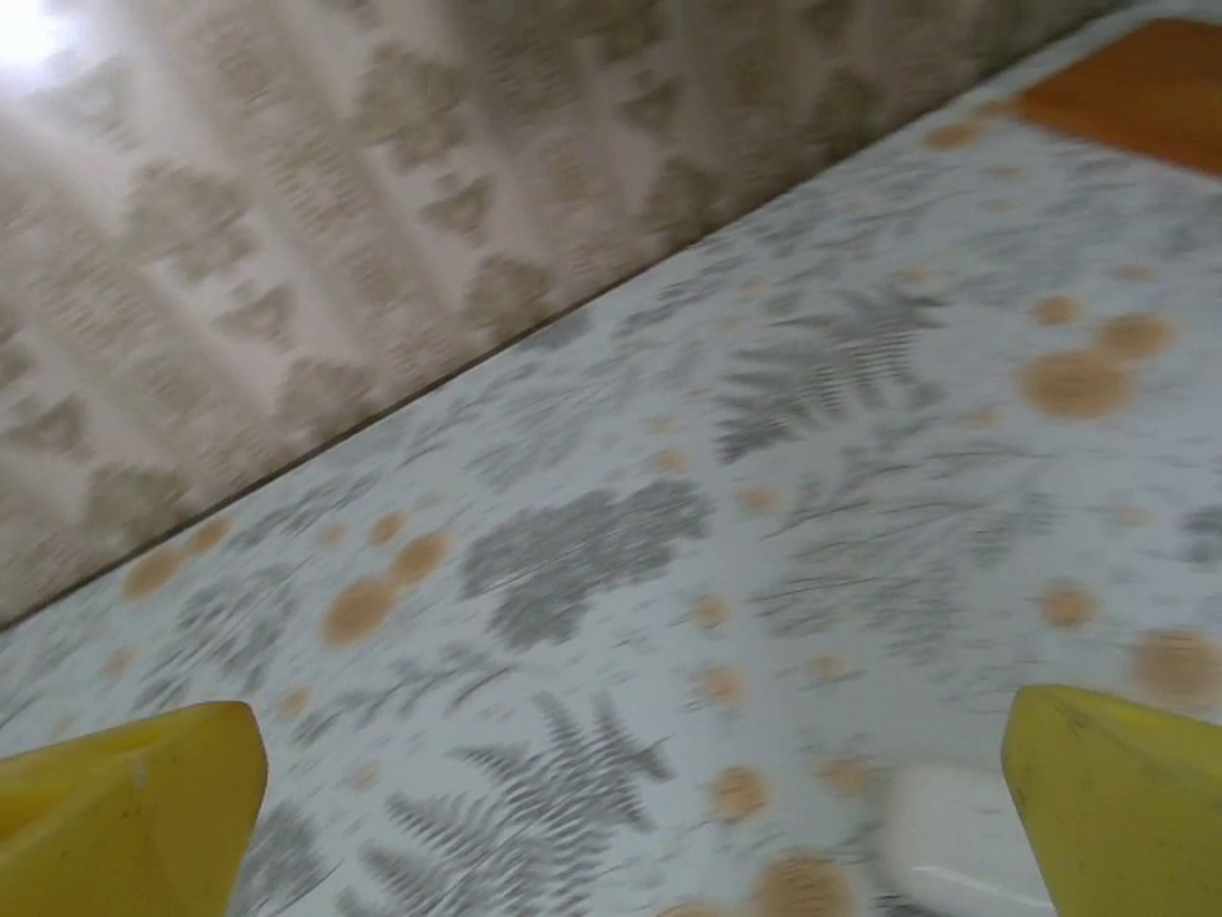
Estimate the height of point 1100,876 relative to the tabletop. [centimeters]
17.3
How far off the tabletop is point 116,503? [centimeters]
3.0
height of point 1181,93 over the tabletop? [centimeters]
1.6
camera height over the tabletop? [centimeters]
27.1
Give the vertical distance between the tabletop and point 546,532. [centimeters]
0.0
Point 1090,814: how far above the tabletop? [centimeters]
17.6
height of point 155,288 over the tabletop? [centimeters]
13.6
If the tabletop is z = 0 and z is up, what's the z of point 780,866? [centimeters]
0.0
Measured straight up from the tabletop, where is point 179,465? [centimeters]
3.3
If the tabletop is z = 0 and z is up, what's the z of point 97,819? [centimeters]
21.6
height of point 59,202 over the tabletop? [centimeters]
19.6
